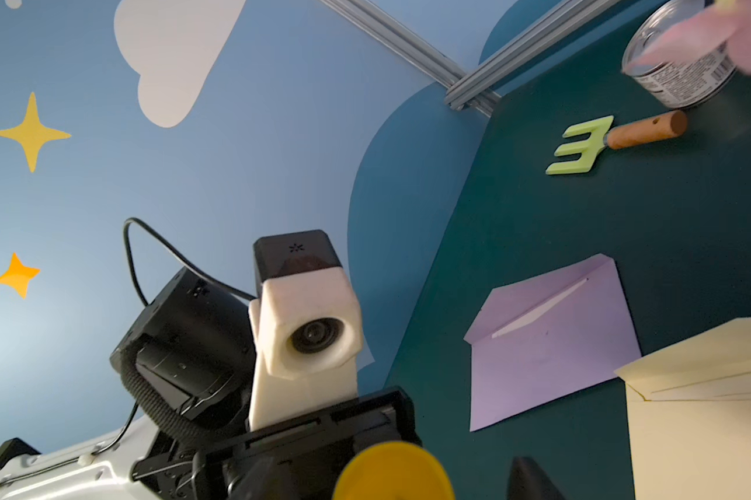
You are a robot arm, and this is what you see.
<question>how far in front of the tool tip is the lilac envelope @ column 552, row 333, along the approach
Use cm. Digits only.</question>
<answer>28.5</answer>
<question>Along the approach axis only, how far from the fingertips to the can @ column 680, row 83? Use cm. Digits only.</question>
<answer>33.6</answer>
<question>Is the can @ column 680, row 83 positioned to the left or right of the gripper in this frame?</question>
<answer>right</answer>
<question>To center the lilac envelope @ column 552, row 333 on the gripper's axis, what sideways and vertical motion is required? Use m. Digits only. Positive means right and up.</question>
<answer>(+0.174, -0.165)</answer>
